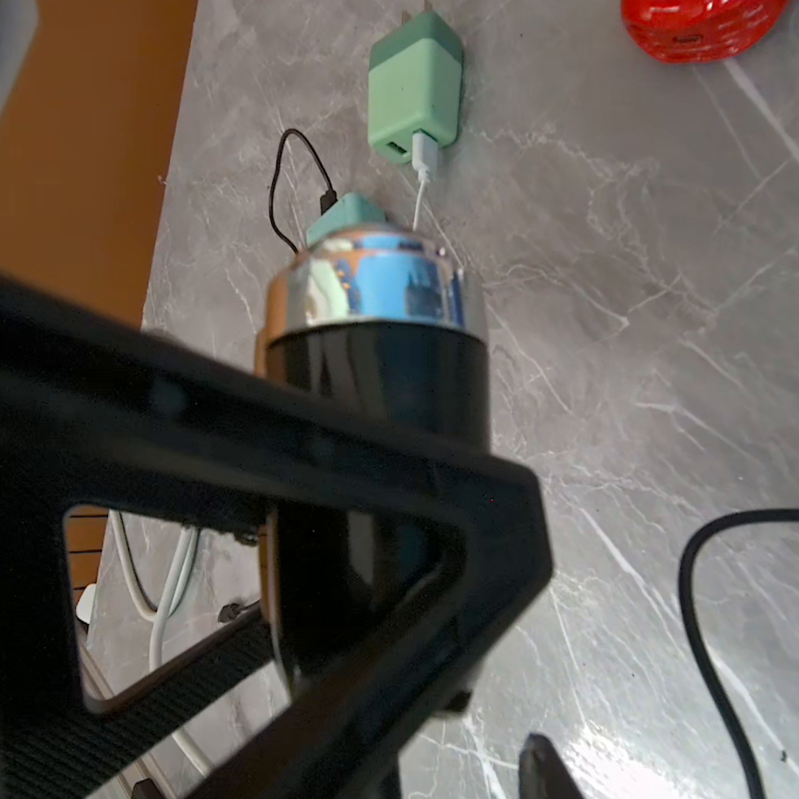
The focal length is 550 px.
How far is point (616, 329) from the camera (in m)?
0.202
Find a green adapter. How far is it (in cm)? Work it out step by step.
Location: (416, 59)
Edges: (368, 82), (460, 88)
Size in pixels = sqrt((460 - 368)**2 + (88 - 82)**2) = 92 px
Actual size ~ 4.4 cm
Distance = focal length * actual size / size in pixels = 550 * 4.4 / 92 = 26.3 cm
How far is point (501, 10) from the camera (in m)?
0.246
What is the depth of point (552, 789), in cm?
8.0
